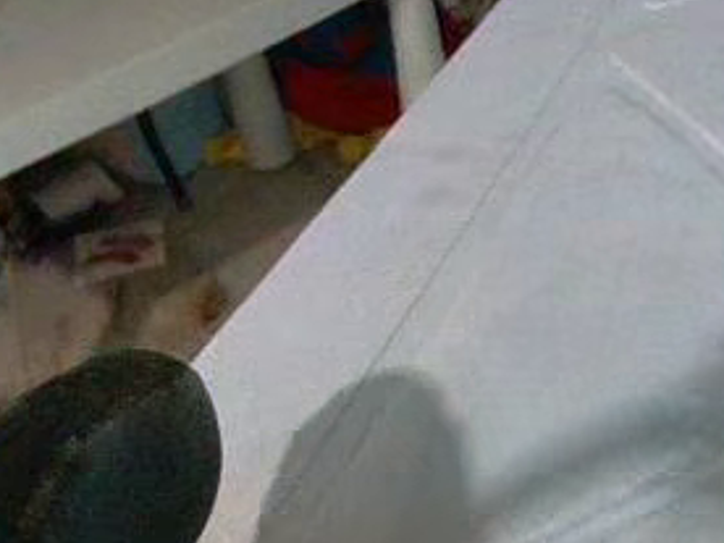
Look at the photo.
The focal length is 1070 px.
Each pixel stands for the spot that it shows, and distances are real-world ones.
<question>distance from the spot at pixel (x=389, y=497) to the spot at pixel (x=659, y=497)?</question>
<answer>0.034 metres</answer>
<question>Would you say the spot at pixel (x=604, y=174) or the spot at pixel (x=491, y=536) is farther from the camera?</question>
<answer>The spot at pixel (x=604, y=174)</answer>
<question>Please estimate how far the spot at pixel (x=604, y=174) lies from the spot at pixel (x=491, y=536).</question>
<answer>0.085 metres</answer>
